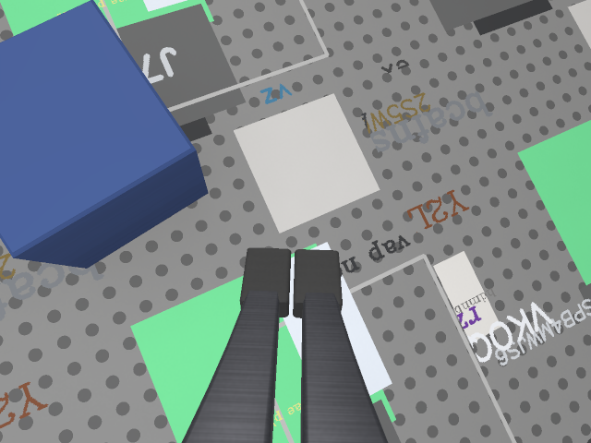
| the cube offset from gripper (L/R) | 4.7 centimetres to the left |
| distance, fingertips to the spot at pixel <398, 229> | 6.0 centimetres |
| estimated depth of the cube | 9.2 centimetres |
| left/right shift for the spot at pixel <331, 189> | 1.3 centimetres to the right |
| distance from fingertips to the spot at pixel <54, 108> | 6.5 centimetres |
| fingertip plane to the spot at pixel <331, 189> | 4.7 centimetres |
